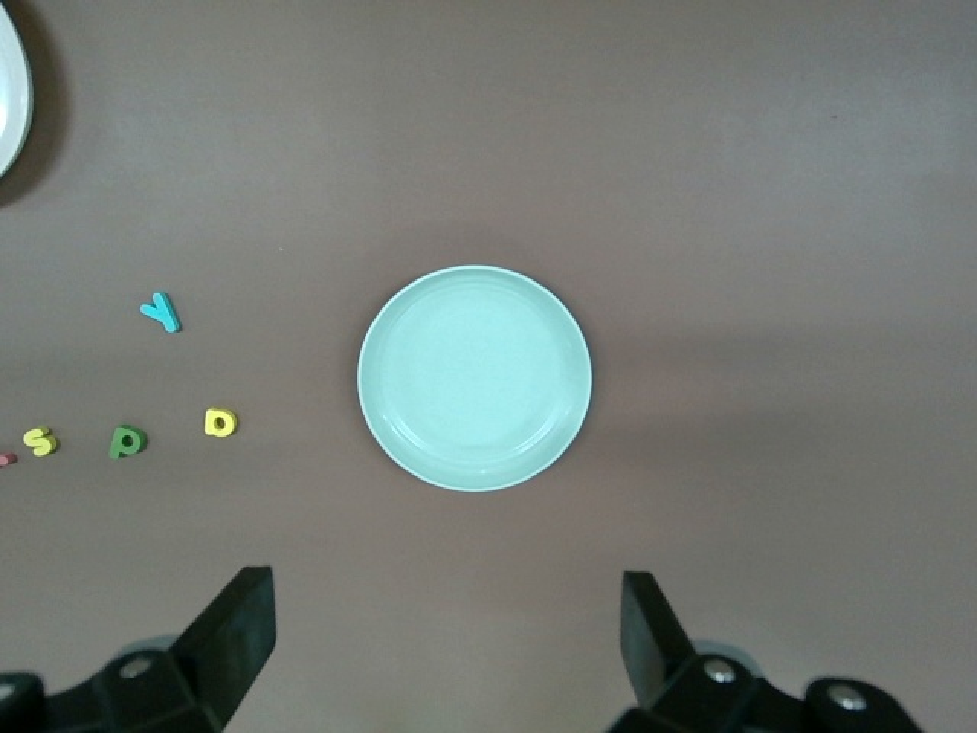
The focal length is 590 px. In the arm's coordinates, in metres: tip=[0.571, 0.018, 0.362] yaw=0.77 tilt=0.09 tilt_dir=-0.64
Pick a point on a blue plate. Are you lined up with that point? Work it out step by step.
Blue plate: pixel (473, 377)
Where the gripper would land: (469, 352)
Gap right in the image ≈ 0.003 m
Gap up in the image ≈ -0.024 m
Image right, in the arm's axes = (cos(yaw), sin(yaw)) = (cos(0.77), sin(0.77)) = (0.718, 0.696)
Image up, in the arm's axes = (-sin(yaw), cos(yaw)) = (-0.696, 0.718)
Move = gap right × image right + gap up × image up = 0.003 × (0.718, 0.696) + (-0.024) × (-0.696, 0.718) = (0.019, -0.015) m
Target = tip + move = (0.571, 0.018) + (0.019, -0.015) = (0.590, 0.003) m
Length of the move = √(0.019² + (-0.015)²) = 0.024 m
Lined up (within 0.02 m)? 0.024 ≥ 0.02, so no
